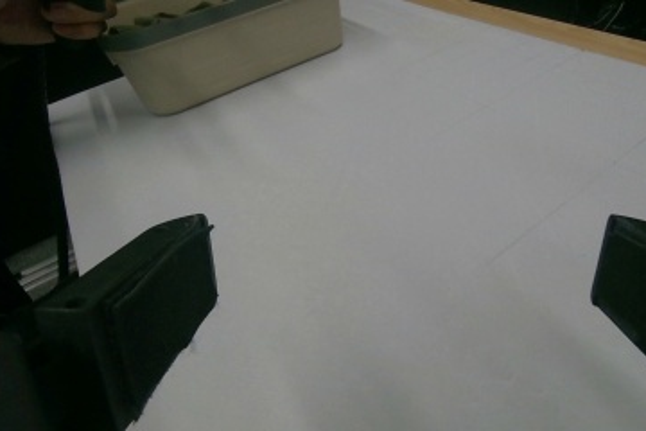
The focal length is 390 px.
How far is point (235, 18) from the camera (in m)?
0.398
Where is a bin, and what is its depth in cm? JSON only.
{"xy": [234, 49], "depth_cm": 41.6}
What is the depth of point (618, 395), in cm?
17.6
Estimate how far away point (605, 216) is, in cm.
24.9
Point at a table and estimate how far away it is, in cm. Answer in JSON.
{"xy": [618, 45], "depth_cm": 44.5}
